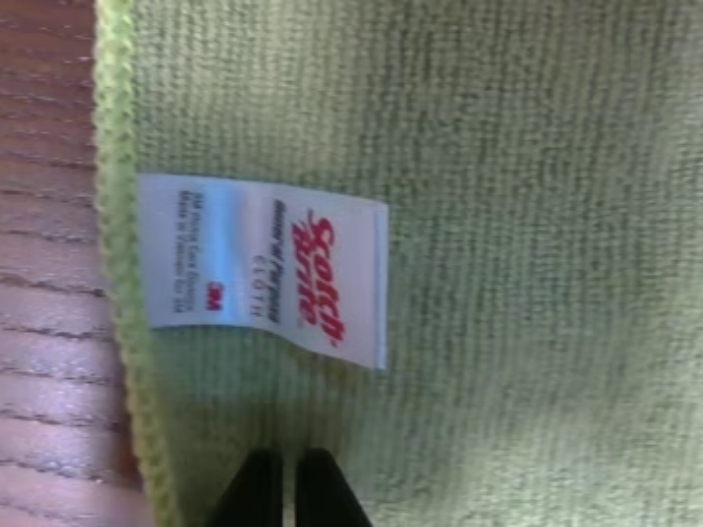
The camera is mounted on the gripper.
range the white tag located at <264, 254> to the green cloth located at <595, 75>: 0.054 meters
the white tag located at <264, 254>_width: 0.021 meters
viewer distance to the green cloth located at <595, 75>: 0.091 meters
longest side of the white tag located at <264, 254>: 0.036 meters
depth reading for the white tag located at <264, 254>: 0.093 meters
